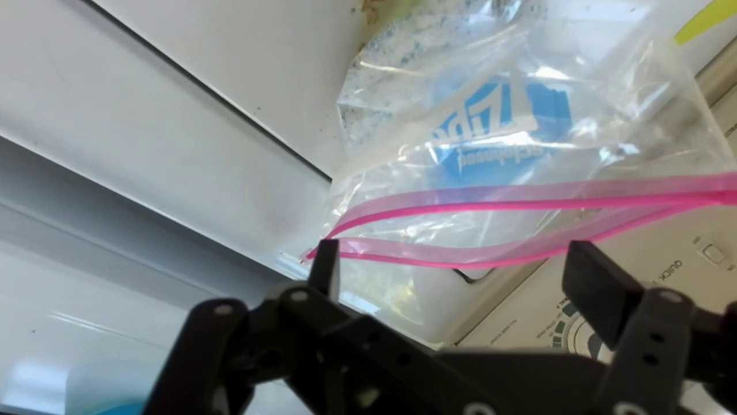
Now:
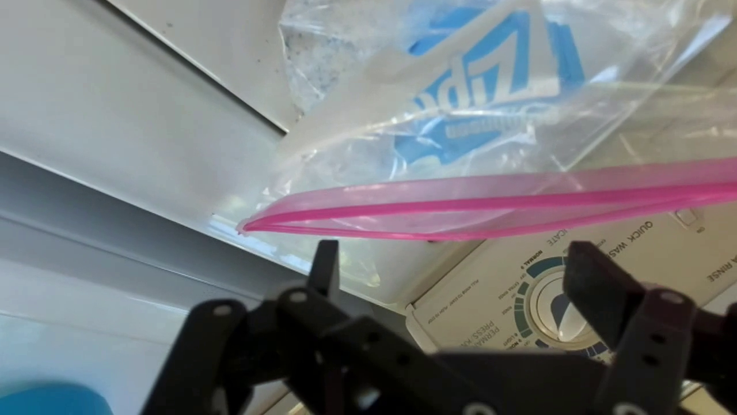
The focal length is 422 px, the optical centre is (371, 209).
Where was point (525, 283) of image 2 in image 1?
[561, 322]
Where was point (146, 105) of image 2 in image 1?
[238, 165]
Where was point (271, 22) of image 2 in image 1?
[330, 101]
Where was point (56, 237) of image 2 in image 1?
[160, 272]
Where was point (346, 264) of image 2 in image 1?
[393, 302]
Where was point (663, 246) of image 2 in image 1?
[695, 285]
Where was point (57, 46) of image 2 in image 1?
[184, 126]
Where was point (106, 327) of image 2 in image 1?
hidden
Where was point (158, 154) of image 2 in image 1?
[243, 202]
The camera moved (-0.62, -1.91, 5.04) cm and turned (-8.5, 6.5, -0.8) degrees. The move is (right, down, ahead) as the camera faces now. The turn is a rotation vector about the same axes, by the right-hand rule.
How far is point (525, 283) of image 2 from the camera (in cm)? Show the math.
In image 1: (561, 322)
Lens distortion: small
Corrected for the turn = (561, 322) rotated by (8.5, -6.5, 0.8) degrees = (501, 256)
Shift in y = 256 − 283 = -27 px
Pixels from centre = 256 − 209 = 47 px
Depth = (focal length × move down − pixels from centre × move ahead) ÷ shift = (422 × (-1.91) − 47 × 5.04) ÷ (-27) = (-806.02 − 236.88) ÷ (-27) = -1042.9 ÷ (-27) = 38.6 cm
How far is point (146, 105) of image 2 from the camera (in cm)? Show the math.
In image 1: (238, 165)
Lens distortion: small
Corrected for the turn = (238, 165) rotated by (8.5, -6.5, 0.8) degrees = (180, 94)
Shift in x = 180 − 146 = 34 px
Pixels from centre = 180 − 371 = -191 px
Depth = (focal length × move right − pixels from centre × move ahead) ÷ shift = (422 × (-0.62) − (-191) × 5.04) ÷ 34 = (-261.64 − (-962.64)) ÷ 34 = 701 ÷ 34 = 20.6 cm
